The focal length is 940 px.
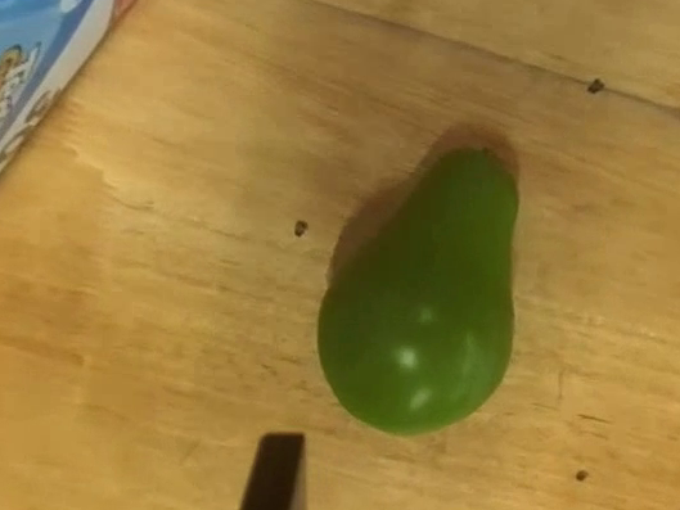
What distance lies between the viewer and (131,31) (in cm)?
33.6

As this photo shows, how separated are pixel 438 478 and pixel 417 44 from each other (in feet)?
0.536

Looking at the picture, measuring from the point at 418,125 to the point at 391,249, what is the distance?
5.4cm

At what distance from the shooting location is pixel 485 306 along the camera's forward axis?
11.52 inches

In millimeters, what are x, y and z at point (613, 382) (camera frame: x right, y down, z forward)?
(103, 48, 347)

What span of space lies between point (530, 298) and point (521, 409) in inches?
1.72

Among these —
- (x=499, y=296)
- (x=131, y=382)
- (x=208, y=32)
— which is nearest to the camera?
(x=499, y=296)

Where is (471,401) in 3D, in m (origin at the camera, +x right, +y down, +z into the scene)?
(0.042, 0.047, 0.300)

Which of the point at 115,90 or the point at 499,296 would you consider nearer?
the point at 499,296

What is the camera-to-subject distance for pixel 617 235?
0.335m

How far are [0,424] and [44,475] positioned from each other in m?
0.027

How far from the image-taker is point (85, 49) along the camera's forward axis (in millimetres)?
319

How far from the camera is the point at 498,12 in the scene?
0.322 m

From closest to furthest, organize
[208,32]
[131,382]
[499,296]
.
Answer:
[499,296], [208,32], [131,382]

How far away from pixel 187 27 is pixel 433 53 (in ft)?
0.279

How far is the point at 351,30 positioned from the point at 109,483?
19.9cm

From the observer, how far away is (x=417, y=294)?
28.9cm

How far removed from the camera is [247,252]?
13.72 inches

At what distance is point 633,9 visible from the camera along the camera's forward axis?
0.318 metres

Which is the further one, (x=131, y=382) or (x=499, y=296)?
(x=131, y=382)

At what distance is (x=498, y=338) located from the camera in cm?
29.7

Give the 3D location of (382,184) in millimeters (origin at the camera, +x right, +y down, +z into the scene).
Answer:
(15, -25, 339)

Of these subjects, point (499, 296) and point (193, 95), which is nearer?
point (499, 296)
